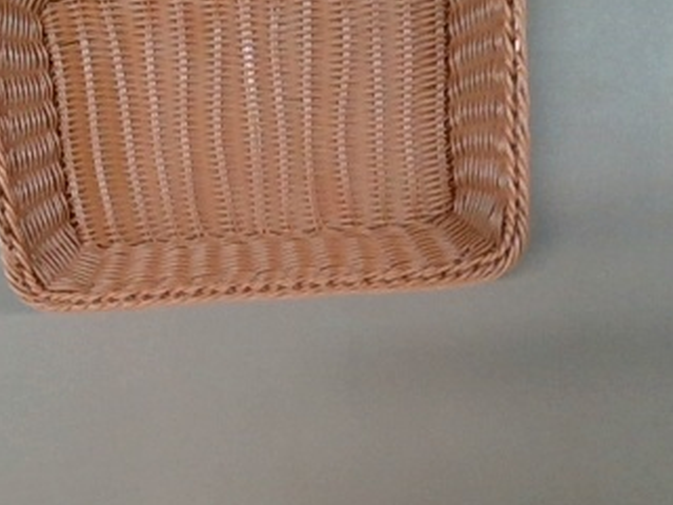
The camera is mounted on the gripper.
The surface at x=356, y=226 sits 59.6 cm from the camera.
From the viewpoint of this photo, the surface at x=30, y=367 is 59.3 cm away.
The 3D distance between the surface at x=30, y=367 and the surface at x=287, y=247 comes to 21.5 cm.
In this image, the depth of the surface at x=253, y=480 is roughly 61.6 cm.
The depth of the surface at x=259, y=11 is 57.2 cm.
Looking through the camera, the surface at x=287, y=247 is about 57.9 cm away.
